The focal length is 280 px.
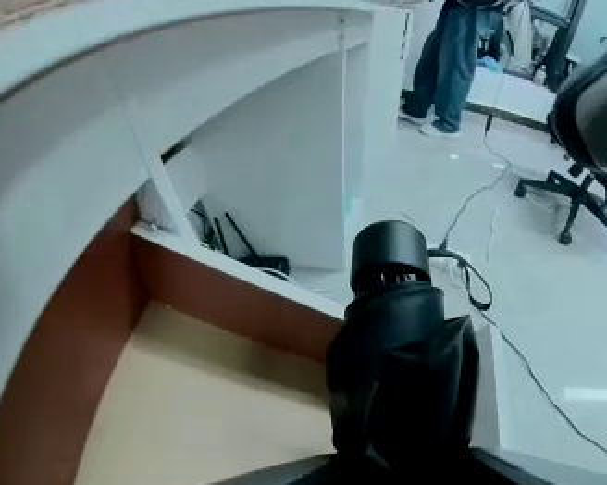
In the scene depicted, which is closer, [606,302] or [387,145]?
[606,302]

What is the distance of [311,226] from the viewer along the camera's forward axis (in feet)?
2.966

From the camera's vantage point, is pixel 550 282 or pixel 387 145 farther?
pixel 387 145

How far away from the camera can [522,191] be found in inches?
49.93

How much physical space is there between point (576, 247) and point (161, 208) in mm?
1558

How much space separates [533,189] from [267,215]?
1514mm

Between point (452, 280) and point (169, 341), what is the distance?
0.926 meters

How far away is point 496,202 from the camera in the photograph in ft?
4.083

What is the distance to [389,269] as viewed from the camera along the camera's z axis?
9.5 centimetres

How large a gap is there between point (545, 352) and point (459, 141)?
5.503 feet

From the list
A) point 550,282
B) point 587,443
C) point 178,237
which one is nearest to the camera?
point 178,237

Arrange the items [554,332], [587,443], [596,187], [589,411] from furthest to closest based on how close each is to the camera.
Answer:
[596,187] → [554,332] → [589,411] → [587,443]

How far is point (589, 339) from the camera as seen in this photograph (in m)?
0.611

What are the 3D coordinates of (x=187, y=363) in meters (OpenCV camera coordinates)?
(-0.102, 0.095, 0.228)

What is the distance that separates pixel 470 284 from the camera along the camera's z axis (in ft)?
2.893

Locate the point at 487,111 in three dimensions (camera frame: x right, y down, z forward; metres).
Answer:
(1.687, -1.424, 2.389)

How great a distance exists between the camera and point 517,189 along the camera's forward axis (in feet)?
4.241

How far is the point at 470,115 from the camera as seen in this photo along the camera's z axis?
7.641 feet

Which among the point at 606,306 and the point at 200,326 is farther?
the point at 606,306

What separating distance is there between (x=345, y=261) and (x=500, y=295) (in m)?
0.583

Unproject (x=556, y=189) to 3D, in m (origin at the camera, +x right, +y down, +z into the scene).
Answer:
(1.300, -0.381, 1.137)

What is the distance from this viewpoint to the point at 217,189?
903mm

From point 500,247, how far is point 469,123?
1693mm
